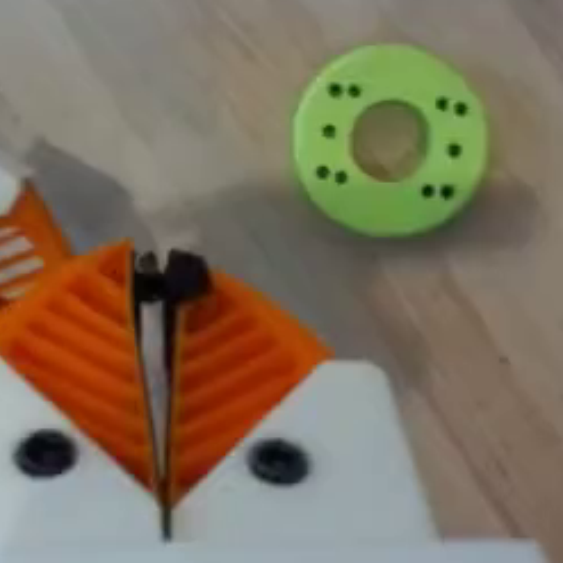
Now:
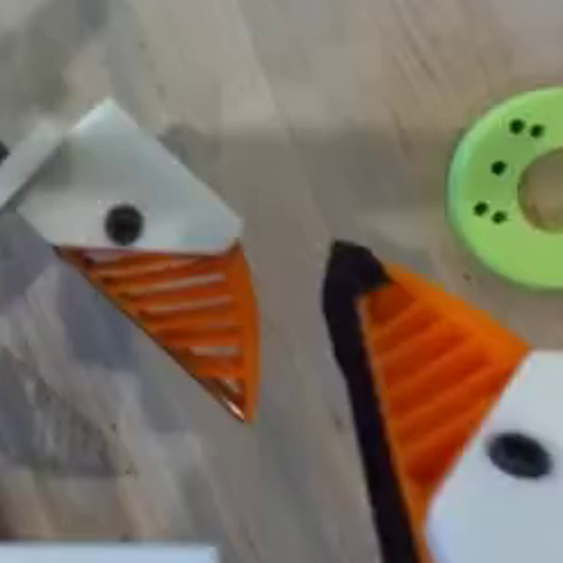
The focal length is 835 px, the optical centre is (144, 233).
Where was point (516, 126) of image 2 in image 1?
[334, 90]
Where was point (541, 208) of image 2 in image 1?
[381, 160]
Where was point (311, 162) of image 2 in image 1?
[162, 161]
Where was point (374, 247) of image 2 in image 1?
[236, 227]
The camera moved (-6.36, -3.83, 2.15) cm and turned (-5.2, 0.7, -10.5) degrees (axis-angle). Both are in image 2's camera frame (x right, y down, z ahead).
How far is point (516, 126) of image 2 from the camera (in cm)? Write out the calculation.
Same point in image 1: (334, 90)
Lens distortion: small
Without the rotation = (334, 90) rotated by (5.2, -0.7, 10.5) degrees = (357, 49)
Shift in x = 357 - 516 = -159 px
Pixels from centre = 357 - 144 = 213 px
Depth = (focal length × move right - pixels from centre × move ahead) / shift = (835 × (-6.36) - 213 × 2.15) / (-159) = (-5310.6 - 457.95) / (-159) = -5768.55 / (-159) = 36.3 cm
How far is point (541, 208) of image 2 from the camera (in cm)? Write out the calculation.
Same point in image 1: (381, 160)
Lens distortion: small
Without the rotation = (381, 160) rotated by (5.2, -0.7, 10.5) degrees = (389, 128)
Shift in x = 389 - 541 = -152 px
Pixels from centre = 389 - 144 = 245 px
Depth = (focal length × move right - pixels from centre × move ahead) / shift = (835 × (-6.36) - 245 × 2.15) / (-152) = (-5310.6 - 526.75) / (-152) = -5837.35 / (-152) = 38.4 cm
